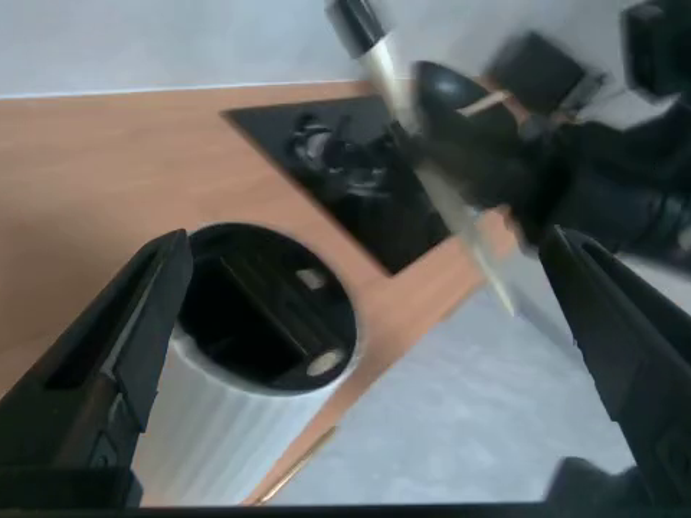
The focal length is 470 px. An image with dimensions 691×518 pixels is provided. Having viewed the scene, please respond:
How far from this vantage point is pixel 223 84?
2.702 feet

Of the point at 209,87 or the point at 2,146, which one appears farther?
the point at 209,87

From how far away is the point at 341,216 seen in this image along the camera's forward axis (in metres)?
0.70

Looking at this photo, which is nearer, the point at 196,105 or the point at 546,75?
the point at 196,105

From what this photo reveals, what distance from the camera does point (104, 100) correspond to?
677 mm

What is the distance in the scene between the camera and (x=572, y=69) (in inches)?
58.14

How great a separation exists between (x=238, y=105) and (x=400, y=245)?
38.9 cm

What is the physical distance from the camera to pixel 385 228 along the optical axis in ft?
2.30

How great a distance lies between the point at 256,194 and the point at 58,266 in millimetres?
308

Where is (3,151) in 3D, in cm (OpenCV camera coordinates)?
(-39.6, -12.4, 52.9)

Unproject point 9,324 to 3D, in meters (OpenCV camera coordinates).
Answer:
(-0.300, 0.058, 0.406)

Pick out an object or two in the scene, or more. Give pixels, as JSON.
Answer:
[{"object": "spatula", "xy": [451, 202]}, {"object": "holder", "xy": [256, 359]}]

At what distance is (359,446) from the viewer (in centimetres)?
134.8

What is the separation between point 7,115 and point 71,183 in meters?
0.13

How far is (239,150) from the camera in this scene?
2.490 ft

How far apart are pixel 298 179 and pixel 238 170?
4.14 inches

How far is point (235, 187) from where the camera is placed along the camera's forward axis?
696mm

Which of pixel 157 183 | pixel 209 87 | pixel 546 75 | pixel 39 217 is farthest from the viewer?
pixel 546 75
